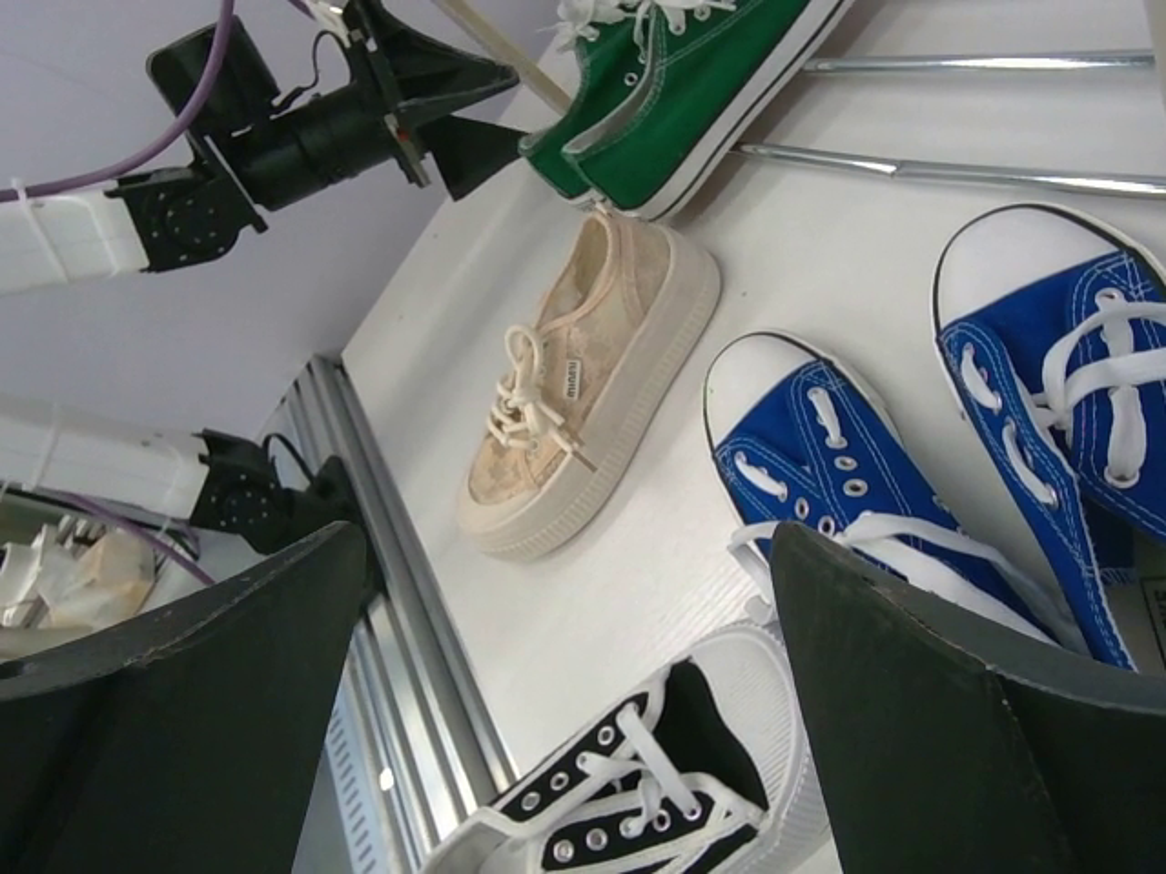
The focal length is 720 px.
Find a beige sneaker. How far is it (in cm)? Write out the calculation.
Position in the image: (625, 314)
Opposite edges: (483, 548), (663, 227)
Size in pixels = √((663 − 483)² + (548 − 227)²) = 368 px
Actual size ≈ 23.7 cm
Depth = focal length × actual size / size in pixels = 720 × 23.7 / 368 = 46.4 cm
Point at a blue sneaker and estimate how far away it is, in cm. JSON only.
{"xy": [1050, 310], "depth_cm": 28.1}
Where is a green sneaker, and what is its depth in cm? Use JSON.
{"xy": [722, 55], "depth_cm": 43.9}
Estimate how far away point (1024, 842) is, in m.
0.068
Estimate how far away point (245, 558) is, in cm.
81.3
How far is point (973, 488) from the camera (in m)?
0.316
